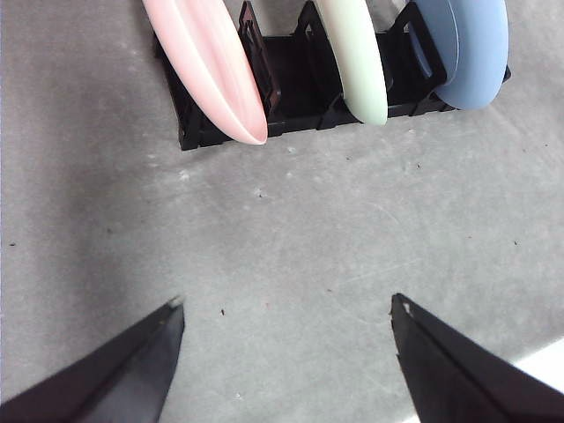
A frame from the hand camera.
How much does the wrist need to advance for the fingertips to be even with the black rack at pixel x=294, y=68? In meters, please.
approx. 0.391 m
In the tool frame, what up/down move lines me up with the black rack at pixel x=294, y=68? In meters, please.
up 0.065 m
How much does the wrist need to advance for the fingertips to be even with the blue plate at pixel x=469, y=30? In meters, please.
approx. 0.320 m
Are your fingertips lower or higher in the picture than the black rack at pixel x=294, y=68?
lower
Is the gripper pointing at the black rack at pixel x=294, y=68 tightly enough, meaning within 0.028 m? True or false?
false
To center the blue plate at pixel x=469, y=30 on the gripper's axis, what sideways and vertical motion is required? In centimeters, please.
right 17.3 cm, up 10.0 cm
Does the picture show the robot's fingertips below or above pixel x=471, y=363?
above
